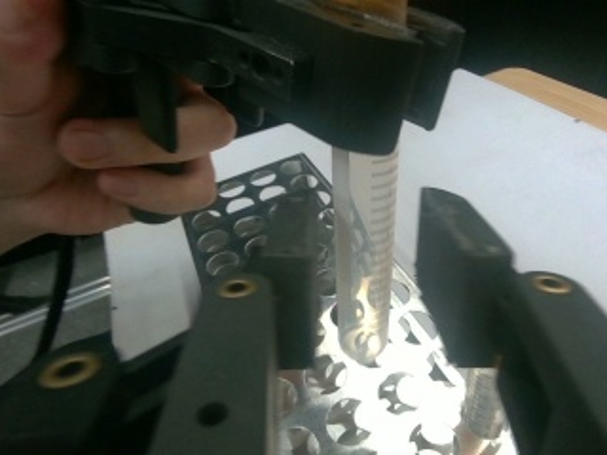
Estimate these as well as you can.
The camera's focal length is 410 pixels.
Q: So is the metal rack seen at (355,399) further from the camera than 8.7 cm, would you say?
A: Yes
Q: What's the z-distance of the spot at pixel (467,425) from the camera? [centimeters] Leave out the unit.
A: 14.8
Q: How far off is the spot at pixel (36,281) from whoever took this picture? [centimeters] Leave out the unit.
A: 132.7
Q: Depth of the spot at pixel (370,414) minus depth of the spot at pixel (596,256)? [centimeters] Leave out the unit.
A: -12.6
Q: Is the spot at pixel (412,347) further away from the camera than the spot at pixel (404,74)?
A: Yes
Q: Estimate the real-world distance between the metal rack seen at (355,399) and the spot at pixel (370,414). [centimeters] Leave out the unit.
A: 0.9
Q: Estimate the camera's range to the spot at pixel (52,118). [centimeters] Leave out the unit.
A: 15.3
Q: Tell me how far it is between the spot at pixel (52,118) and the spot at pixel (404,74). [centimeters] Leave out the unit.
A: 13.3
